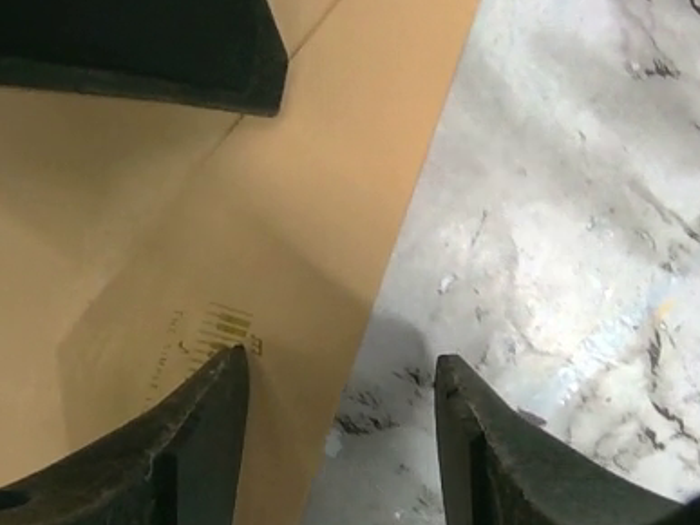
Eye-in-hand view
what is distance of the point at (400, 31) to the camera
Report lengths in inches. Approx. 6 in
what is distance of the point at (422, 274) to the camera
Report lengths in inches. Approx. 6 in
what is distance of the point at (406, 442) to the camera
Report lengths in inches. Approx. 6 in
